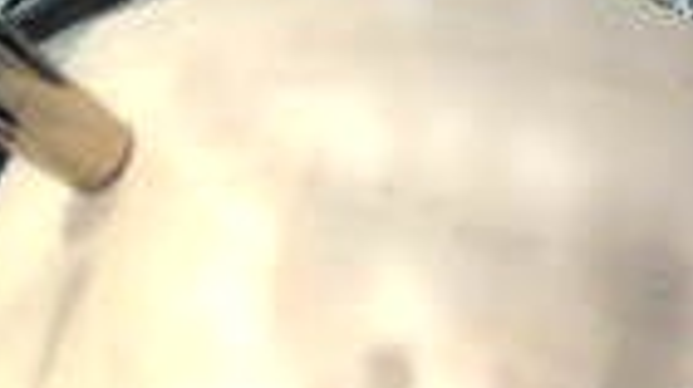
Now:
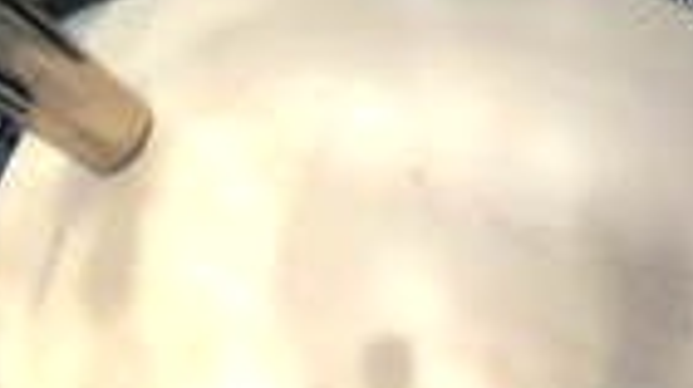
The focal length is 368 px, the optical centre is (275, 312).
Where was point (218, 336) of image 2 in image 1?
[209, 351]
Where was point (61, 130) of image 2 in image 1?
[45, 152]
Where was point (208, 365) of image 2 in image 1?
[200, 381]
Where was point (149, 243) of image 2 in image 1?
[139, 260]
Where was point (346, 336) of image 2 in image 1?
[335, 348]
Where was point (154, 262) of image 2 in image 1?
[145, 279]
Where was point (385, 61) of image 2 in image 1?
[368, 74]
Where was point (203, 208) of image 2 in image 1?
[192, 225]
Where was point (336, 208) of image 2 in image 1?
[322, 222]
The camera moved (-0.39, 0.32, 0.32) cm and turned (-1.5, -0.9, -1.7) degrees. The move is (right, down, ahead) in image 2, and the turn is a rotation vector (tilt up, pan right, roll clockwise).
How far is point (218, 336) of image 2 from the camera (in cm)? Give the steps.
In image 1: (209, 351)
Lens distortion: small
Without the rotation = (209, 351) rotated by (1.5, 0.9, 1.7) degrees = (214, 339)
Disparity in x = 214 - 218 = -4 px, too small to triangulate
Depth by eye: about 29.2 cm
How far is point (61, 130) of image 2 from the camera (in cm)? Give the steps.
In image 1: (45, 152)
Lens distortion: too large to triangulate
Depth by eye: about 31.4 cm
